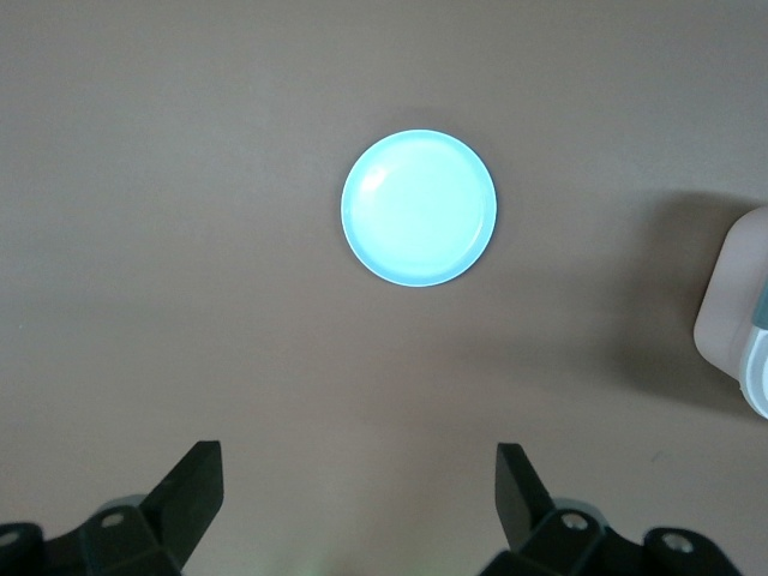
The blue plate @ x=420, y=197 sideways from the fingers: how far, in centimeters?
Right: 4.9 cm
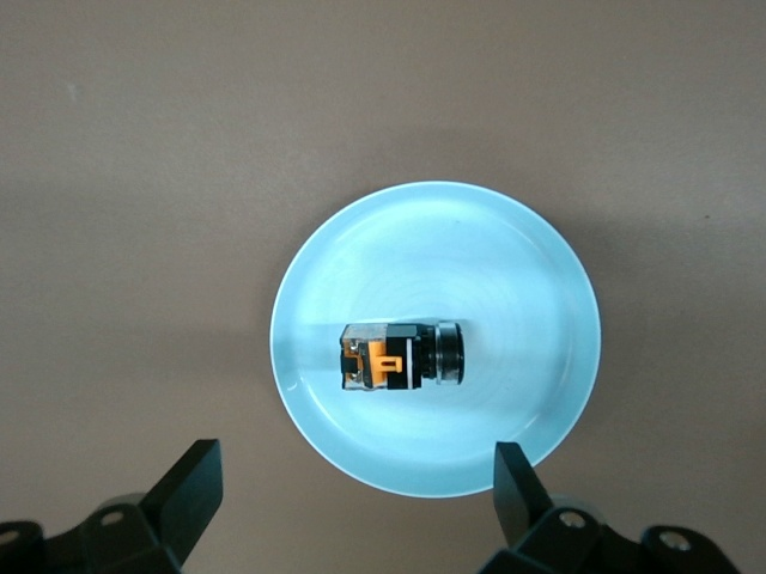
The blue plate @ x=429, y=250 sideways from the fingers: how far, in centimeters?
Right: 3.4 cm
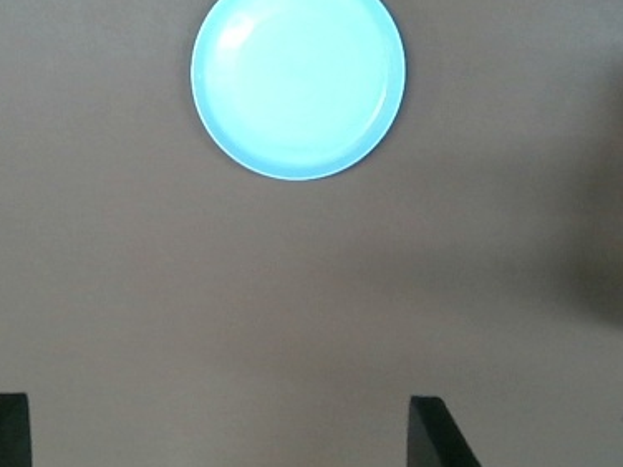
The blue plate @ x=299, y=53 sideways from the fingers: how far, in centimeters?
Right: 4.5 cm
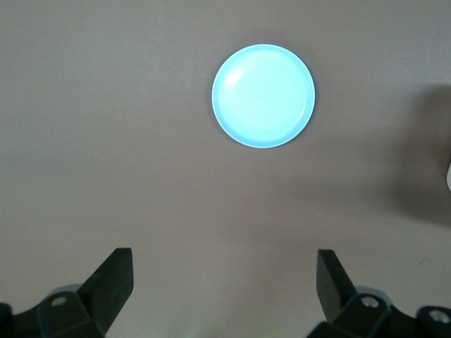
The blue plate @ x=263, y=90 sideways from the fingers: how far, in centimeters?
Right: 4.5 cm
